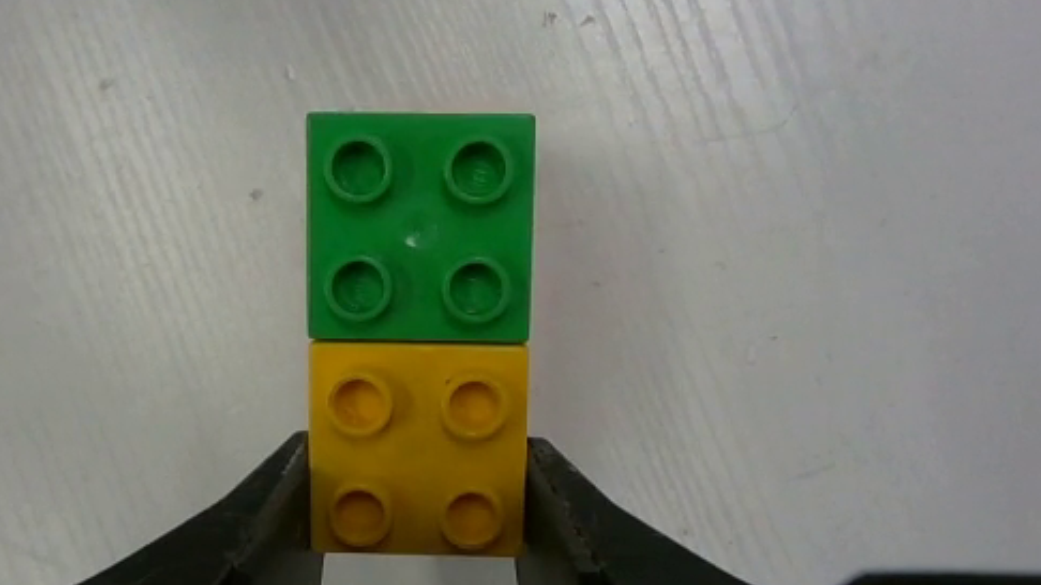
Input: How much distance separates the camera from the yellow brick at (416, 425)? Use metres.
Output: Approximately 0.121 metres.
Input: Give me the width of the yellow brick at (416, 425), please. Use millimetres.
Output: Approximately 31 millimetres.
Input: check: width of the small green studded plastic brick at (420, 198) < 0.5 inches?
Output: No.
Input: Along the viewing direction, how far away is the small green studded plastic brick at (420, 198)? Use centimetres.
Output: Approximately 11.6 centimetres.
